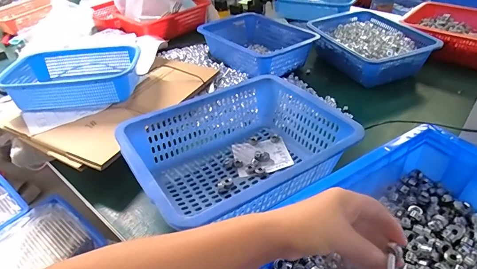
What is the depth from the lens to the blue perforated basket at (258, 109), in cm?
57.9
